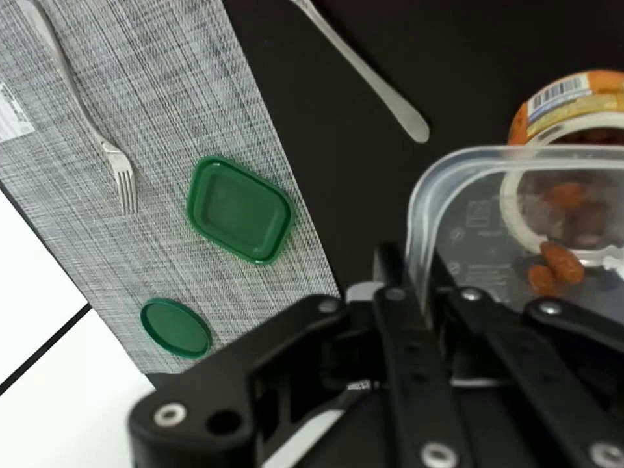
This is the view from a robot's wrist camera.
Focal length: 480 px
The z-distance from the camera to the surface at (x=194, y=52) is 13.2in.
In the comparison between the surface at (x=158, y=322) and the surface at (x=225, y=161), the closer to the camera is the surface at (x=225, y=161).
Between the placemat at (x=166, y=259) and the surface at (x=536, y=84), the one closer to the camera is the surface at (x=536, y=84).
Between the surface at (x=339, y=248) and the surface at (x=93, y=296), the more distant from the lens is the surface at (x=93, y=296).
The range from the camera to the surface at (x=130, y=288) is 20.7in.
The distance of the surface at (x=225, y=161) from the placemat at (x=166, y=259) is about 6.1in.
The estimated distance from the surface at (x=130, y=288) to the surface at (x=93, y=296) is 2.7in.
